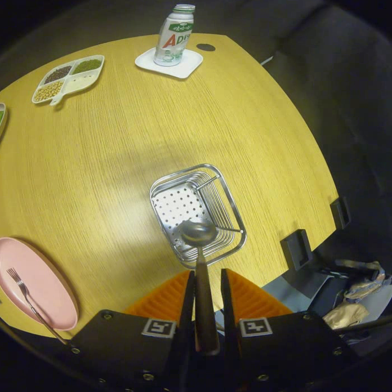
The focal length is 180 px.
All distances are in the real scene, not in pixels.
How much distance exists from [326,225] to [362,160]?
421 mm

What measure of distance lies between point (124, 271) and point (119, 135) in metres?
0.242

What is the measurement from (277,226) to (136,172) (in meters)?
0.272

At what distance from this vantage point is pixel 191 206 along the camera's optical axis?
10.99 inches

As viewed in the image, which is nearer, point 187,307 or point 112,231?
point 187,307

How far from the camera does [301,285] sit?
116.6 centimetres

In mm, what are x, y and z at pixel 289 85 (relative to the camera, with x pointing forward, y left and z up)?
(554, -369, 526)

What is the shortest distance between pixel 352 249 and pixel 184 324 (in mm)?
1179

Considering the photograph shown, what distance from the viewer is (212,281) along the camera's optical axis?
0.878 feet

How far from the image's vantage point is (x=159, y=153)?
11.16 inches

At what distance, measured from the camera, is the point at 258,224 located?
0.308 m

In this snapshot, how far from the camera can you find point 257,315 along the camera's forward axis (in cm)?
7.0

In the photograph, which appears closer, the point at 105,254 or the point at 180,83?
the point at 105,254

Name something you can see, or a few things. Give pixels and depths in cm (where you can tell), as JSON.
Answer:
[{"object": "white divided tray", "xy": [96, 75]}, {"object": "thin metal fork", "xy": [25, 293]}, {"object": "yellow wooden bench", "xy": [105, 160], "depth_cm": 25.9}, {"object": "silver wire cutlery holder", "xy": [234, 208]}, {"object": "metal spoon", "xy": [198, 234], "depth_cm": 23.0}, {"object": "oval pink plate", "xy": [42, 277]}]

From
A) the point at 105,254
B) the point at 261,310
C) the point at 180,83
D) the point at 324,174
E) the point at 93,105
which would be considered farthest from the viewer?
the point at 324,174

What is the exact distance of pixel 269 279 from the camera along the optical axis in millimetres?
296

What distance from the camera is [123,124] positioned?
0.276 metres

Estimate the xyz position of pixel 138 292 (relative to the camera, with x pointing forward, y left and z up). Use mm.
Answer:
(235, 91, -165)
